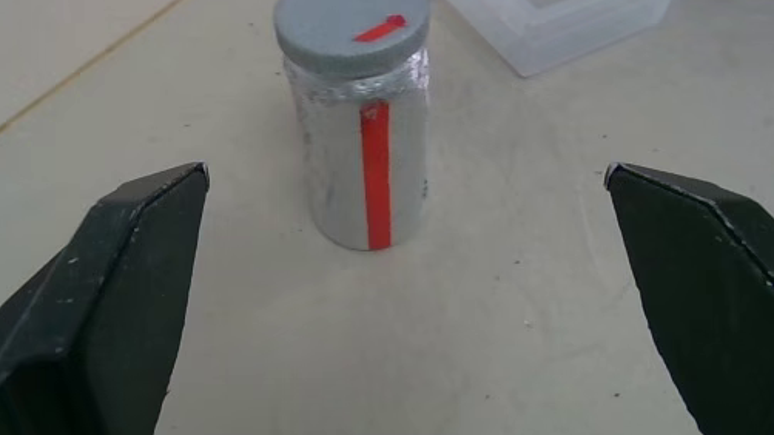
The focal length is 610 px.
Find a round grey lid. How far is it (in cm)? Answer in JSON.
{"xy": [349, 19], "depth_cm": 18.4}
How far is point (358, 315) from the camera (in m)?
0.232
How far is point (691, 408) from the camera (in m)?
0.080
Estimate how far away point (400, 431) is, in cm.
20.3
